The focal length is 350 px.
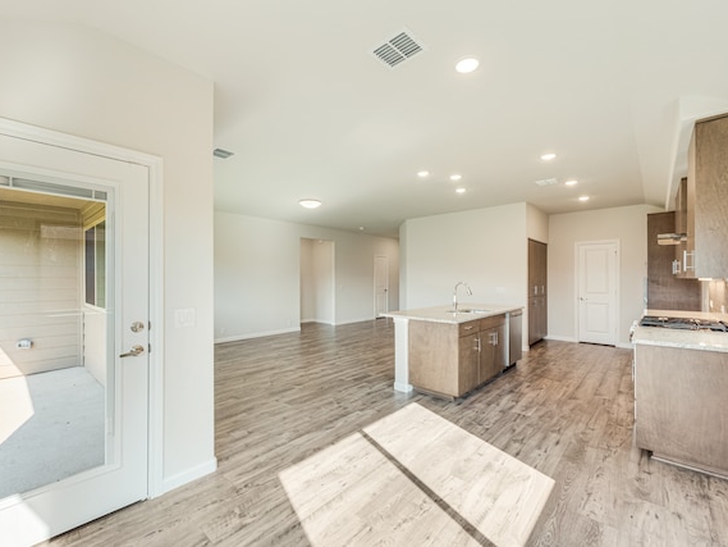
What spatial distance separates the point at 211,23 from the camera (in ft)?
6.32

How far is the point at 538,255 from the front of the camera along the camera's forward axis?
6.89 metres

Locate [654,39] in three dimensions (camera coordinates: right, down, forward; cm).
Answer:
(166, -134, 200)

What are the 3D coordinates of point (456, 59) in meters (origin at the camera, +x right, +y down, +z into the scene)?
(0.59, -1.36, 2.23)

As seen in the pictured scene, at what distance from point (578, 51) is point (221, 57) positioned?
2.22 meters

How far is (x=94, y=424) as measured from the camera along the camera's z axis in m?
2.02

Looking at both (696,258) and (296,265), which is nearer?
(696,258)

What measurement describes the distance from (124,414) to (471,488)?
2183 mm

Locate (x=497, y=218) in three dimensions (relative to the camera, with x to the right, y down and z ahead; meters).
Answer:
(2.56, -1.06, 6.72)

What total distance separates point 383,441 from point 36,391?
90.4 inches

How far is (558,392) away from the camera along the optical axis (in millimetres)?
4075

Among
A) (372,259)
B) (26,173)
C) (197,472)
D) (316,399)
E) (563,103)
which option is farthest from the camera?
(372,259)

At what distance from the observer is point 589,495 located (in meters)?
2.19

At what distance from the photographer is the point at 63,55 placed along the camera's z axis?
1.85 metres

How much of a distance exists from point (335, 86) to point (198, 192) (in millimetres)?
1245

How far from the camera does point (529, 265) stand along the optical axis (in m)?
6.38

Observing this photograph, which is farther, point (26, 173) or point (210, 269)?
point (210, 269)

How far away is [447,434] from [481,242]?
471cm

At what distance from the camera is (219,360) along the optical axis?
5.61 meters

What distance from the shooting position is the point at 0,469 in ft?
5.56

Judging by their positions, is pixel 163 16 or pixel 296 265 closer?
pixel 163 16

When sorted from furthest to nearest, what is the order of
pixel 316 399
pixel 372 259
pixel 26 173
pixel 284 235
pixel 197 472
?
pixel 372 259, pixel 284 235, pixel 316 399, pixel 197 472, pixel 26 173

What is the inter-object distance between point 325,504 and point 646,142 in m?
4.31
